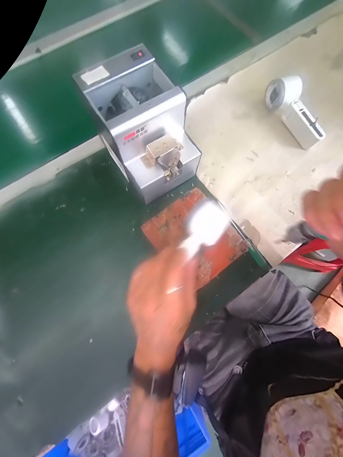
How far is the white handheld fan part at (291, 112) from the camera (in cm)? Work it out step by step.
Endpoints: (278, 78), (309, 149)
Actual size ~ 17.0 cm
Apparent size = sqrt((309 - 278)**2 + (149 - 78)**2) = 77 px
Focal length ~ 190 px
Distance = focal length * actual size / apparent size = 190 * 17.0 / 77 = 41.9 cm
